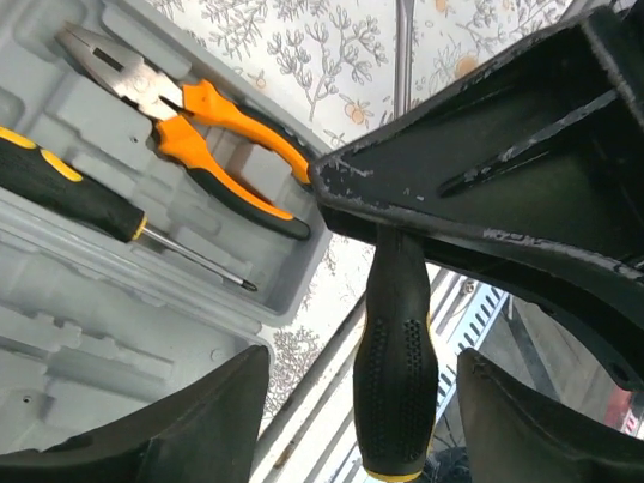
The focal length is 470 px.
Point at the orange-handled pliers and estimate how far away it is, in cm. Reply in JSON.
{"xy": [114, 65], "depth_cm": 22.7}
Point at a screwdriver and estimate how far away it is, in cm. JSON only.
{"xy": [18, 167], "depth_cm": 20.0}
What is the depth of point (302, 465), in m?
0.330
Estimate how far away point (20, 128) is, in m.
0.214
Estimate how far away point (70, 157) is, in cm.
22.1
